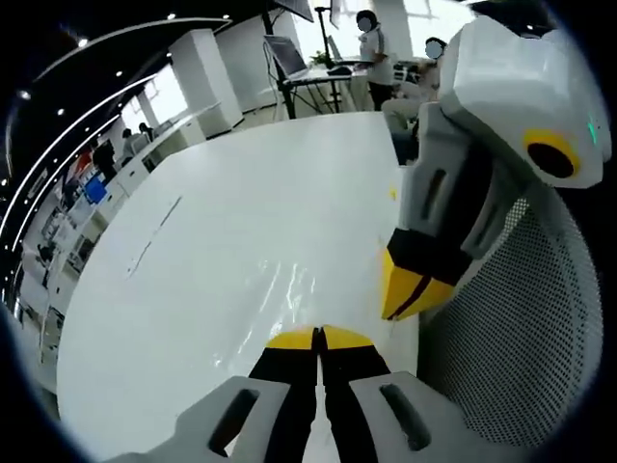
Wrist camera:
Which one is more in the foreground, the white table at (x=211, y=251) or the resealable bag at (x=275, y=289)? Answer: resealable bag
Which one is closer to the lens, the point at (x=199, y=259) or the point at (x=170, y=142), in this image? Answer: point at (x=199, y=259)
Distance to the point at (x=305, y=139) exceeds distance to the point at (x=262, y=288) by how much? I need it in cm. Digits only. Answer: 28.8
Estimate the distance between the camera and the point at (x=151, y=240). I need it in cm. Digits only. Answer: 40.5
